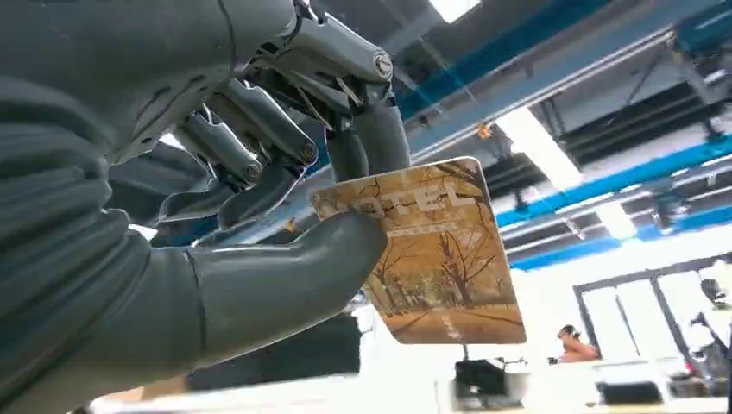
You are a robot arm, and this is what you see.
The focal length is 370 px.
Input: camera to the spot at column 260, row 386 distance pls
Report lengths in centimetres. Number only.
Output: 50.5
